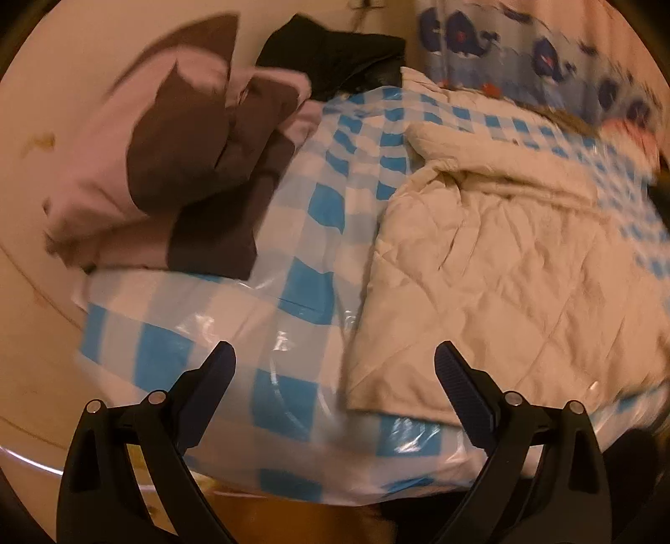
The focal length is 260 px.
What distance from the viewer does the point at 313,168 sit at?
0.301 meters

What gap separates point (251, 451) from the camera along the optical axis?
0.535 feet

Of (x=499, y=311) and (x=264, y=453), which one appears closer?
(x=264, y=453)

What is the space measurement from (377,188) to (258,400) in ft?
1.138

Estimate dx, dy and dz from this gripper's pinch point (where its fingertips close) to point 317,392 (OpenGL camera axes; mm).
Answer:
(-13, -62, -68)

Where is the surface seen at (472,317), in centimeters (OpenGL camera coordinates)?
(13.2, -4.1, -21.7)

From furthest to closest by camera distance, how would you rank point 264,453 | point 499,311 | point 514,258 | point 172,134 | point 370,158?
point 370,158 → point 514,258 → point 499,311 → point 264,453 → point 172,134

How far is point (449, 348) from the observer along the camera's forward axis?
0.321 feet

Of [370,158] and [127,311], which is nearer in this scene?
[127,311]

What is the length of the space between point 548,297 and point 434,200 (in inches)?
7.62

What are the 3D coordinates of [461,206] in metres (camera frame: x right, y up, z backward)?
(0.191, 0.101, -0.343)

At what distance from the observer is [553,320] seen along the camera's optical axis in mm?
199

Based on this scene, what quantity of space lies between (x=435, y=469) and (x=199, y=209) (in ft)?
0.970

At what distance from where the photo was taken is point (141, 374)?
0.151 meters

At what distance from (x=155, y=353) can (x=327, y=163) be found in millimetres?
299

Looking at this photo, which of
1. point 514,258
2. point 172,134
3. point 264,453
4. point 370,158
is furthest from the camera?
point 370,158

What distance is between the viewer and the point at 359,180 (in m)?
0.384

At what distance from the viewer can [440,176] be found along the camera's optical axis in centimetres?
37.9

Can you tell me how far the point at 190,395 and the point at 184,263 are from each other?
156mm

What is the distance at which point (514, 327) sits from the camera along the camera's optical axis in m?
0.202

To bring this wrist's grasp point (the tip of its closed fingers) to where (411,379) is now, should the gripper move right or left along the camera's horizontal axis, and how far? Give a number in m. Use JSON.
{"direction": "right", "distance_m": 0.056}

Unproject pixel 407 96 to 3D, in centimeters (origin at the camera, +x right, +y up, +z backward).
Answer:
(21.7, 52.0, -60.1)

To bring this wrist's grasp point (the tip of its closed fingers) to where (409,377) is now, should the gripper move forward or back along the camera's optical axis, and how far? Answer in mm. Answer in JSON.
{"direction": "forward", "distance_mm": 38}

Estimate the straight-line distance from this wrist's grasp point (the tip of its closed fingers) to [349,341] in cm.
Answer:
10.2

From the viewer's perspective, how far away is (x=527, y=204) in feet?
1.082

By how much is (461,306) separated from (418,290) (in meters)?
0.053

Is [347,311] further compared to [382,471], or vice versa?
[347,311]
